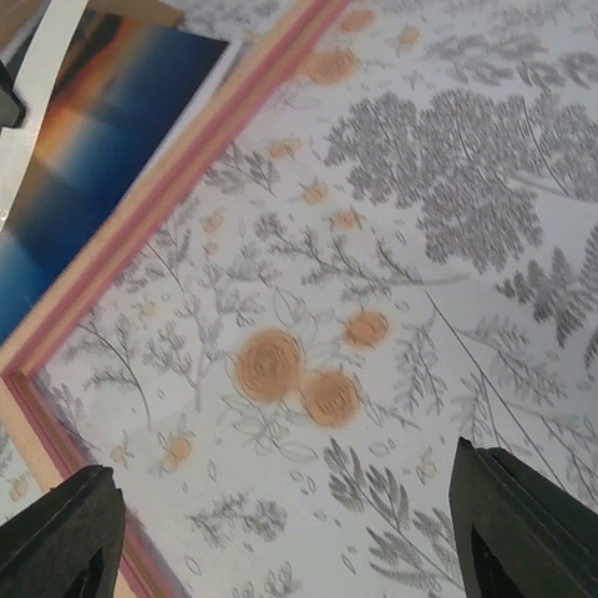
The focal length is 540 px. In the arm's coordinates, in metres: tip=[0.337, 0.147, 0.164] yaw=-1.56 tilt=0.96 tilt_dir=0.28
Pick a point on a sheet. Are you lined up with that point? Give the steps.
Sheet: at (476, 249)
Where the gripper would land, going straight down: (424, 540)
Gap right in the picture ≈ 0.041 m
Gap up in the picture ≈ 0.131 m
Picture right, in the arm's axes = (cos(yaw), sin(yaw)) = (cos(-1.56), sin(-1.56)) = (0.011, -1.000)
Picture up, in the arm's axes = (-sin(yaw), cos(yaw)) = (1.000, 0.011)
Move = gap right × picture right + gap up × picture up = 0.041 × (0.011, -1.000) + 0.131 × (1.000, 0.011) = (0.131, -0.040) m
Goal = tip + move = (0.337, 0.147) + (0.131, -0.040) = (0.468, 0.107) m
Distance to move = √(0.131² + (-0.040)²) = 0.137 m
Lined up (within 0.02 m)? 0.137 ≥ 0.02, so no
